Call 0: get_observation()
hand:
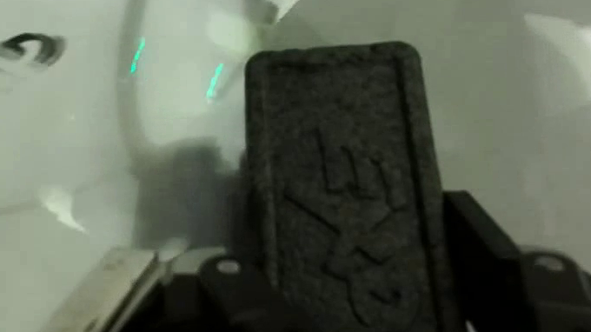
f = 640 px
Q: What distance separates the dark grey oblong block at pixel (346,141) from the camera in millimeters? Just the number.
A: 161
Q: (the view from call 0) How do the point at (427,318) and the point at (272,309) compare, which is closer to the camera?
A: point at (272,309)
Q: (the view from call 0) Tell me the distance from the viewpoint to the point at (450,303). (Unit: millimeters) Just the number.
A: 144
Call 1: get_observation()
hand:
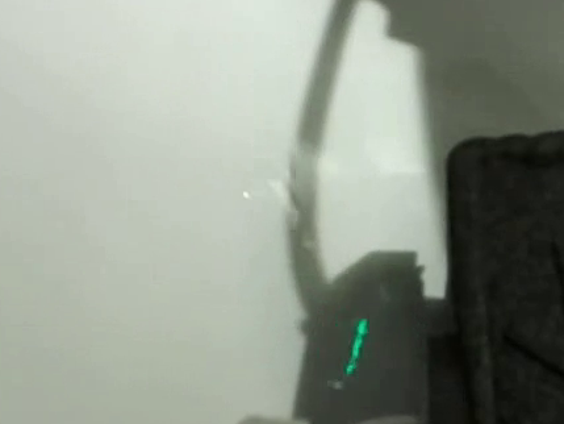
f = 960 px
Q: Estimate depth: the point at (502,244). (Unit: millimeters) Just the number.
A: 165
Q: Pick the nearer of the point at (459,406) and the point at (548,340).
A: point at (459,406)
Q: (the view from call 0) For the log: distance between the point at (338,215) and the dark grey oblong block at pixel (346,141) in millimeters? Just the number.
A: 20
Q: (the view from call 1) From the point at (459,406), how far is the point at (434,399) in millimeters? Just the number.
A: 4
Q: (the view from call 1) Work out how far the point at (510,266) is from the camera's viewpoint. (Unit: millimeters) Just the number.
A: 163
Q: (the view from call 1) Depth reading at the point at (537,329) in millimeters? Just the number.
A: 156
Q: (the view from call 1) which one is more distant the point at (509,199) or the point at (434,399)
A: point at (509,199)
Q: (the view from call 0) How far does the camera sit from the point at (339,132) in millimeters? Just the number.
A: 162
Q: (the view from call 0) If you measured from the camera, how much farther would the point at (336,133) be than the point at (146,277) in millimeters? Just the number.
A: 47
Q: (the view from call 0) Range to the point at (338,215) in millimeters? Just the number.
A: 151
